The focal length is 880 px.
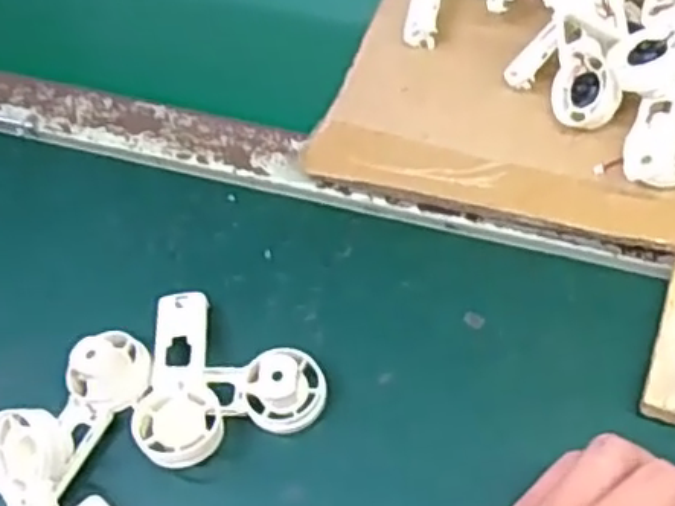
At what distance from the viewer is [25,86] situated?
58.0cm

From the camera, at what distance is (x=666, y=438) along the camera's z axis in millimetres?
400

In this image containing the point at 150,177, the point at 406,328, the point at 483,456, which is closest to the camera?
the point at 483,456

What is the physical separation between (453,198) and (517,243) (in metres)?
0.043

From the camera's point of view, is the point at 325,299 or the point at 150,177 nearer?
the point at 325,299

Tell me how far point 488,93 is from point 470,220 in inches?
3.12

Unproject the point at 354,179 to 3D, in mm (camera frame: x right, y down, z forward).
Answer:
(11, -41, 497)

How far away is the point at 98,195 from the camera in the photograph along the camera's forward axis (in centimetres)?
52.3

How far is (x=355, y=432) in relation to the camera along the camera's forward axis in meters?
0.432

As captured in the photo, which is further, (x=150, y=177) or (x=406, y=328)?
(x=150, y=177)

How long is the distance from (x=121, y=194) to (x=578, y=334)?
0.269 meters

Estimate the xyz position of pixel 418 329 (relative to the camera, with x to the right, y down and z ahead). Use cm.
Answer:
(4.3, 4.0, 45.4)

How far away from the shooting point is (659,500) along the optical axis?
1.007 feet

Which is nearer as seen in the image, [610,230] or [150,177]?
[610,230]

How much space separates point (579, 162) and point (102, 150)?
0.911 ft

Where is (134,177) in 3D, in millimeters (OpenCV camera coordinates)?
(-114, -42, 525)

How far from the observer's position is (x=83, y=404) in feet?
1.450

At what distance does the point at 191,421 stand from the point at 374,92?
221 millimetres

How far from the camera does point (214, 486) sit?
42.6 cm

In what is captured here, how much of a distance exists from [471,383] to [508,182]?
0.113 meters

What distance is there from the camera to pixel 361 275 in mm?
477

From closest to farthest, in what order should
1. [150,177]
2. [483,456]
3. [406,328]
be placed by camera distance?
[483,456] → [406,328] → [150,177]

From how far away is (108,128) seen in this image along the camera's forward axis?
55.3cm
